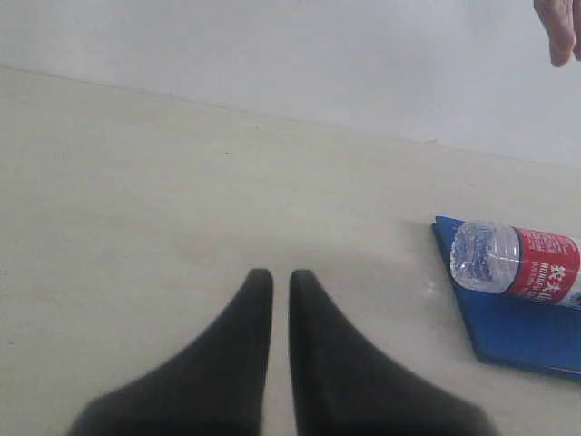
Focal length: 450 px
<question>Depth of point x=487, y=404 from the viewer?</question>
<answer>Somewhere near 33.5 cm.</answer>
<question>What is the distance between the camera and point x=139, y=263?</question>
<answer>37.8 cm.</answer>
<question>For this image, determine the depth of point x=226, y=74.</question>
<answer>Roughly 65.6 cm.</answer>
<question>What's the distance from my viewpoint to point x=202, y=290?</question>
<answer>Roughly 36.8 cm.</answer>
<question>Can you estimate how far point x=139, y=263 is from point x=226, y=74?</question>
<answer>Roughly 36.7 cm.</answer>
